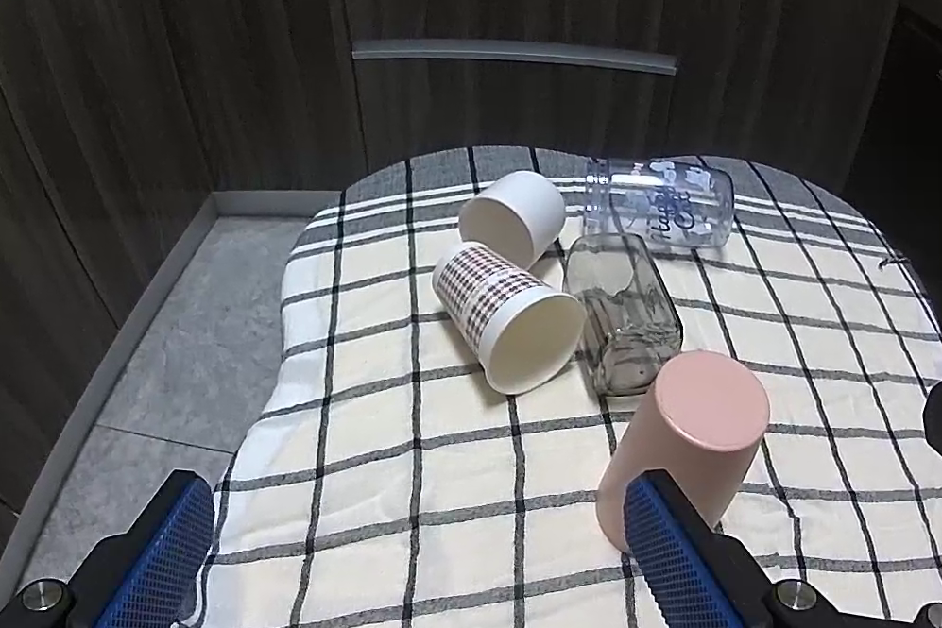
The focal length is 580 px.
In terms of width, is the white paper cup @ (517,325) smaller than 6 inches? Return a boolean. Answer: True
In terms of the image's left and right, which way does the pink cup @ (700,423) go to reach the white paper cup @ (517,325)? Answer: Left.
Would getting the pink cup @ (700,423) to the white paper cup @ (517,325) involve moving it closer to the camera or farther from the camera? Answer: Farther.
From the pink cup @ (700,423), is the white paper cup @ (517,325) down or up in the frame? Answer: Up.
